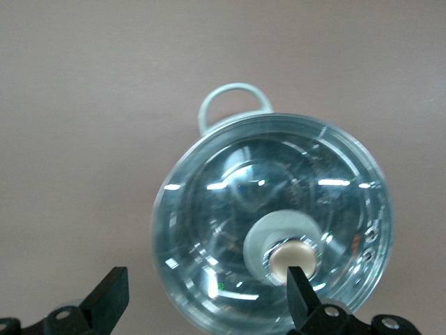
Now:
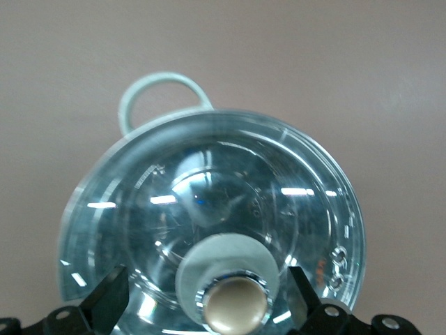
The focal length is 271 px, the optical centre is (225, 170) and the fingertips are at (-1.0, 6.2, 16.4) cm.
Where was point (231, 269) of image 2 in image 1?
[289, 235]
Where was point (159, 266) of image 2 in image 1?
[214, 244]
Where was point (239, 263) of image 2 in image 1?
[294, 231]
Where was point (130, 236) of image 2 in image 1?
[192, 218]
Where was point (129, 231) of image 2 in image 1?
[191, 214]
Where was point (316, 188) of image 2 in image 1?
[350, 180]
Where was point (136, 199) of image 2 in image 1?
[197, 186]
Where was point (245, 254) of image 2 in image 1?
[298, 224]
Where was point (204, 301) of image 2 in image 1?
[270, 257]
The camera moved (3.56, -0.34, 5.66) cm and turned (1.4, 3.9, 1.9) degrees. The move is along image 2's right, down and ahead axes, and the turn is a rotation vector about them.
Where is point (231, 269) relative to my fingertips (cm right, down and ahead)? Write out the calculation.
Same point in image 1: (289, 235)
Lens distortion: small
Without the rotation = (289, 235) rotated by (-1.4, -3.9, -1.9) degrees = (272, 239)
Disparity in x = 272 − 231 = 41 px
Pixels from centre = 272 − 225 = 47 px
Depth = (focal length × move right − pixels from centre × move ahead) / disparity = (271 × 3.56 − 47 × 5.66) / 41 = (964.76 − 266.02) / 41 = 698.74 / 41 = 17.0 cm
Right of the camera = (x − centre x) × depth / focal length = (231 − 225) × 17.0 / 271 = 0.4 cm
Down from the camera = (y − centre y) × depth / focal length = (269 − 170) × 17.0 / 271 = 6.2 cm
Offset = (right, down, depth) − fingertips = (0.4, 6.2, 17.0) − (-1.0, 6.2, 16.4) = (1.4, 0.0, 0.6) cm
Is that point where the fingertips would close? maybe
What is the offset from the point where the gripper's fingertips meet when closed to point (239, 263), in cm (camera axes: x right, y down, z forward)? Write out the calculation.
Same point in image 1: (294, 231)
Lens distortion: small
Without the rotation = (294, 231) rotated by (-1.4, -3.9, -1.9) degrees = (277, 235)
Disparity in x = 277 − 239 = 38 px
Pixels from centre = 277 − 225 = 52 px
Depth = (focal length × move right − pixels from centre × move ahead) / disparity = (271 × 3.56 − 52 × 5.66) / 38 = (964.76 − 294.32) / 38 = 670.44 / 38 = 17.6 cm
Right of the camera = (x − centre x) × depth / focal length = (239 − 225) × 17.6 / 271 = 0.9 cm
Down from the camera = (y − centre y) × depth / focal length = (263 − 170) × 17.6 / 271 = 6.0 cm
Offset = (right, down, depth) − fingertips = (0.9, 6.0, 17.6) − (-1.0, 6.2, 16.4) = (1.9, -0.2, 1.2) cm
Is that point where the fingertips would close? maybe
